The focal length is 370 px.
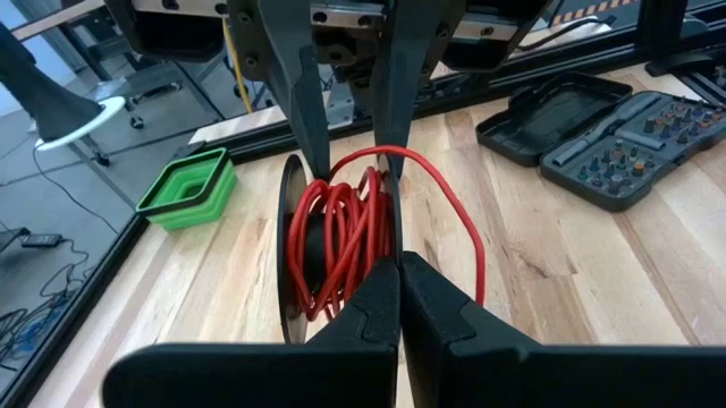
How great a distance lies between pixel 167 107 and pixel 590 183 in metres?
3.836

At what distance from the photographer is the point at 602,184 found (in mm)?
326

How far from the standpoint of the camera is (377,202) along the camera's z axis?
0.393ft

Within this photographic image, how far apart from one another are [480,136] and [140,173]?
2672 mm

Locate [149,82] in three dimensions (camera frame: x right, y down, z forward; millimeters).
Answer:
(-1623, -939, 2727)

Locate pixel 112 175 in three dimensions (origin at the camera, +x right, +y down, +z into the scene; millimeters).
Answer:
(-1841, -237, 2649)

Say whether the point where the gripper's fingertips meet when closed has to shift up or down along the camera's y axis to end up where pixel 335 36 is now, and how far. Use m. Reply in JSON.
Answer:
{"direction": "up", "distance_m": 0.101}

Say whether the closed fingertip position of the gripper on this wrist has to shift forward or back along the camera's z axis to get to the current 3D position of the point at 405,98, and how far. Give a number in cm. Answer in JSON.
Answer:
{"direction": "forward", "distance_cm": 3.2}

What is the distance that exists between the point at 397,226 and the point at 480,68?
0.133 metres

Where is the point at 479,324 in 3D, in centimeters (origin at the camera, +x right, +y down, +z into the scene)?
(2.0, 2.0, 6.4)

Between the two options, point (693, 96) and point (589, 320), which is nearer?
point (589, 320)

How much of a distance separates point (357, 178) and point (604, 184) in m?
0.272

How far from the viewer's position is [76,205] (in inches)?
98.87

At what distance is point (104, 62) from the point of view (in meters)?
3.124

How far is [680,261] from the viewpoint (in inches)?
10.66

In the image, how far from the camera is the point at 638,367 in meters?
0.035

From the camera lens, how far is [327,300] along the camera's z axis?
0.118m

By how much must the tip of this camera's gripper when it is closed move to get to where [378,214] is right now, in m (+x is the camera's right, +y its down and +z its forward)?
(-0.006, -0.017, 0.009)

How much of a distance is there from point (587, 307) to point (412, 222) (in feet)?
0.581

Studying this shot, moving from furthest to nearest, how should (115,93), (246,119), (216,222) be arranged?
1. (115,93)
2. (246,119)
3. (216,222)

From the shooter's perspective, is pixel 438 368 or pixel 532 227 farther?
pixel 532 227

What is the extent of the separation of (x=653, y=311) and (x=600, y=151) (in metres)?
0.164

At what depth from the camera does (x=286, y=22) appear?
0.133 meters

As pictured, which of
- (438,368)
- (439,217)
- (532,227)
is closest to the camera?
(438,368)

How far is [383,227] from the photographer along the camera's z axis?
0.118 meters

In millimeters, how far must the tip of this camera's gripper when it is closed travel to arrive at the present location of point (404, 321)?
26

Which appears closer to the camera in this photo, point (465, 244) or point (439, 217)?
point (465, 244)
